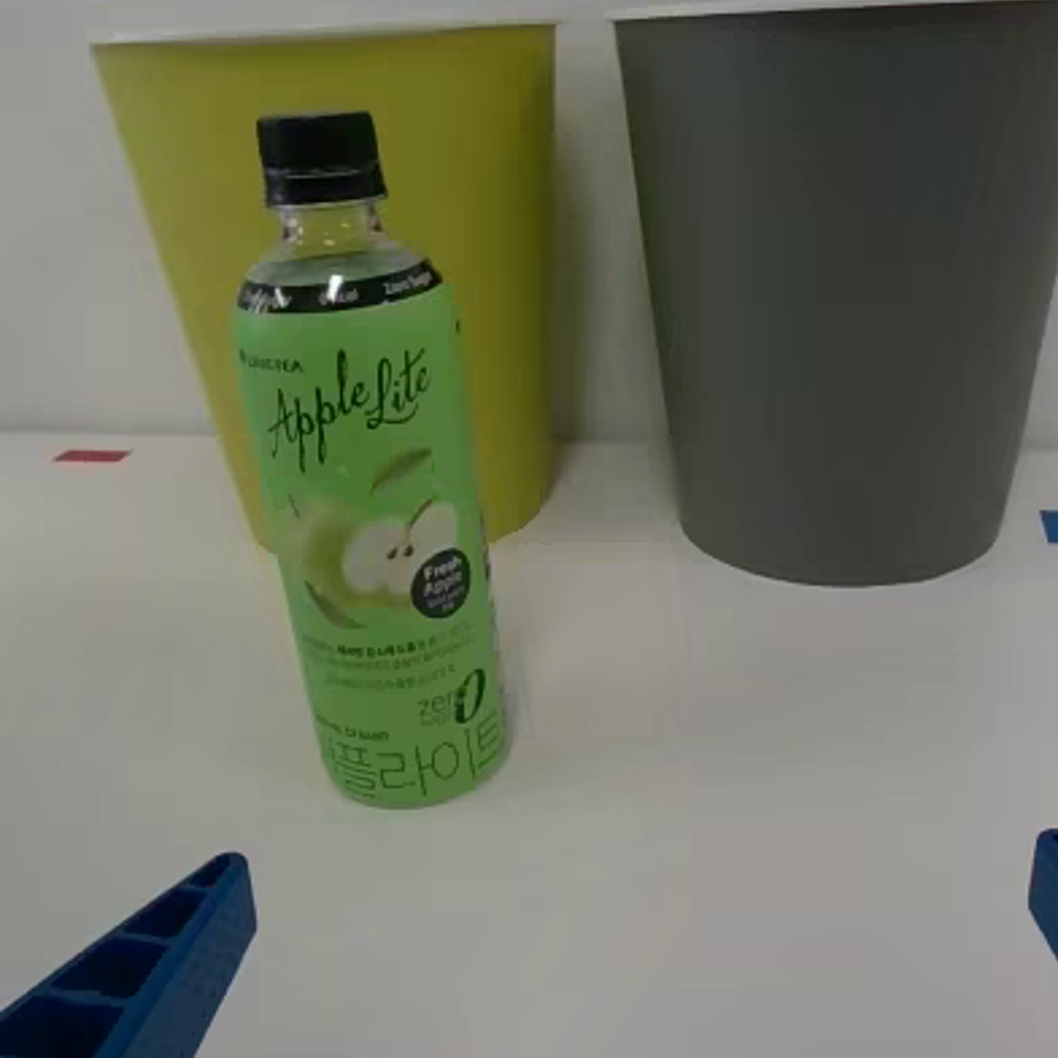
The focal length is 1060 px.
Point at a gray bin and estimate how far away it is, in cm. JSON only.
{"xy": [859, 282], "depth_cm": 40.1}
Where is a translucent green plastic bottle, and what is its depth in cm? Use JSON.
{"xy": [371, 489], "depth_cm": 29.1}
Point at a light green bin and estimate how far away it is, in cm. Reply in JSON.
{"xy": [508, 241], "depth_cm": 46.3}
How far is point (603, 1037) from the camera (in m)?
0.264
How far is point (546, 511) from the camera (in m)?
0.556
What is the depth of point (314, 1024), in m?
0.271
